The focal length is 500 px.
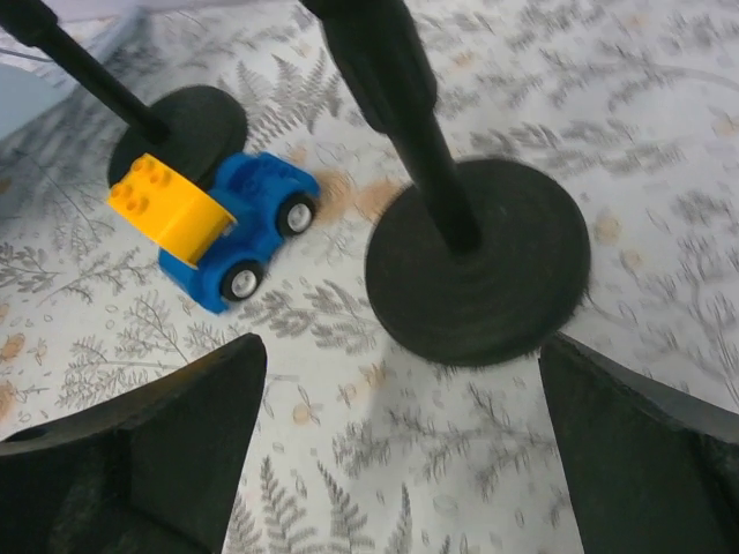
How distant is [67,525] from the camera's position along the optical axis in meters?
0.066

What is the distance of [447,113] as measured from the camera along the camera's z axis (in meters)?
0.295

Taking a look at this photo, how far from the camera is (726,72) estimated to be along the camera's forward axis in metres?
0.237

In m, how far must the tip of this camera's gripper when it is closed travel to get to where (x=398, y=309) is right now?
0.088

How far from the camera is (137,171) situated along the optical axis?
0.248m

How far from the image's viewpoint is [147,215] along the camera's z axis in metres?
0.237

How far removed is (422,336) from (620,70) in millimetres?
182

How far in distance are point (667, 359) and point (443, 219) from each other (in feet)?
0.355

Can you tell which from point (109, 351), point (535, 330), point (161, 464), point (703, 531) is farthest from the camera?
point (109, 351)

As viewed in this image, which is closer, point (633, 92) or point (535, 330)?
point (535, 330)

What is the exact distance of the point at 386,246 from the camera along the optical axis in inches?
9.98

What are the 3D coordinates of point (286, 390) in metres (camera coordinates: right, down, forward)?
(-0.042, 0.058, 0.257)

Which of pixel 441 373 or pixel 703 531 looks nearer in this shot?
pixel 703 531

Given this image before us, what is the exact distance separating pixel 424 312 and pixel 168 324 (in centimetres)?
16.6

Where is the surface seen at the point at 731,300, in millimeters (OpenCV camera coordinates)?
(149, 10, 194)

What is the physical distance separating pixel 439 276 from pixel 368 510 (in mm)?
108

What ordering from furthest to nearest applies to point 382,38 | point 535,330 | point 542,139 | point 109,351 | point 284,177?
point 109,351
point 284,177
point 542,139
point 535,330
point 382,38

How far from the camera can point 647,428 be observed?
80 mm

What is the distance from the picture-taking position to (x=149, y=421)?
8.6 centimetres

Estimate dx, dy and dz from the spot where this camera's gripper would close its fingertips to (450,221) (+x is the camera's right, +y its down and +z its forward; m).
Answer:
(0.024, -0.043, 0.058)

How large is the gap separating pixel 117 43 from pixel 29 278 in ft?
0.796

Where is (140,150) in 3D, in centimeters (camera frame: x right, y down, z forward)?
(-15.9, -8.8, 36.0)

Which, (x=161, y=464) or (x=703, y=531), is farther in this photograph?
(x=161, y=464)

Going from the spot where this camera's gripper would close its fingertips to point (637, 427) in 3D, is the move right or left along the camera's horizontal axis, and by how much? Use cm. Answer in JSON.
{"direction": "right", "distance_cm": 3.7}

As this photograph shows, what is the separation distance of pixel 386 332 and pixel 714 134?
0.607 feet

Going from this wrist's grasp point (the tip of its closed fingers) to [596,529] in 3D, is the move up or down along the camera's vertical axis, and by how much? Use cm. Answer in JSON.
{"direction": "down", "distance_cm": 3.4}

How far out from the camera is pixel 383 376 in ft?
0.788
